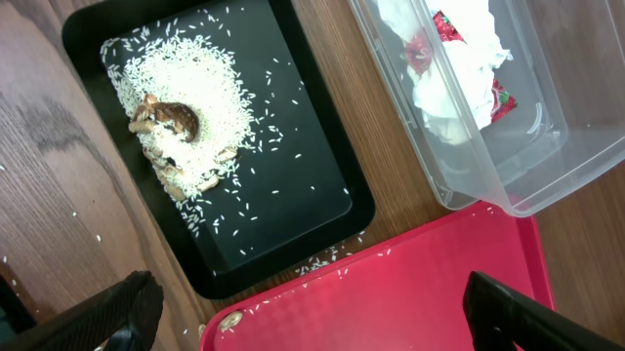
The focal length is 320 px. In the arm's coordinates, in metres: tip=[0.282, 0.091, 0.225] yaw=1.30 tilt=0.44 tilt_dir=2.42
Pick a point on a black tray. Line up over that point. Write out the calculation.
Black tray: pixel (309, 218)
Going straight down, the gripper lands at: (265, 193)
Error right in the picture: about 0.047 m
Error up in the picture: about -0.028 m
Picture right, in the arm's axes = (cos(yaw), sin(yaw)) = (cos(1.30), sin(1.30)) = (0.267, 0.964)
Picture up, in the arm's axes = (-sin(yaw), cos(yaw)) = (-0.964, 0.267)
Move = error right * picture right + error up * picture up = 0.047 * (0.267, 0.964) + (-0.028) * (-0.964, 0.267) = (0.040, 0.038) m
Target = tip + move = (0.282, 0.091) + (0.040, 0.038) = (0.322, 0.129) m
Distance to move = sqrt(0.040^2 + 0.038^2) = 0.055 m
Lined up to begin with (within 0.02 m)? 0.055 >= 0.02, so no
